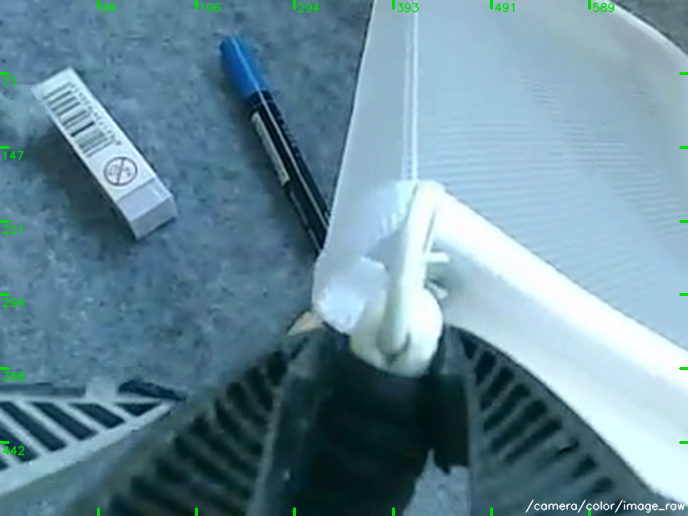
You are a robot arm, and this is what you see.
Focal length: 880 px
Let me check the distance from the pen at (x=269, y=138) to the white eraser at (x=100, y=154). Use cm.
Around 5.5 centimeters.
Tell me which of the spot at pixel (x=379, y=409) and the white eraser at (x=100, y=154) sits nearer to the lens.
The spot at pixel (x=379, y=409).
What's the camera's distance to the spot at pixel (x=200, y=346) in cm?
Around 28.7 centimeters.
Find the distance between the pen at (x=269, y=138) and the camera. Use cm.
Around 30.6 centimeters.
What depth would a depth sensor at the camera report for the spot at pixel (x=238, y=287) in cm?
Around 29.4 centimeters.
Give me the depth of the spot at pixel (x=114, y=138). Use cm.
Around 30.2 centimeters.
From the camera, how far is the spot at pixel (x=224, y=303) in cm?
Around 29.2 centimeters.
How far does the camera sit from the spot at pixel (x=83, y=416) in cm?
Around 14.0 centimeters.
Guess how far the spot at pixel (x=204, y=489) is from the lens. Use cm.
Around 9.7 centimeters.
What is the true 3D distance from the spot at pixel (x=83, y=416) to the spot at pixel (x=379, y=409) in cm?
Around 4.8 centimeters.
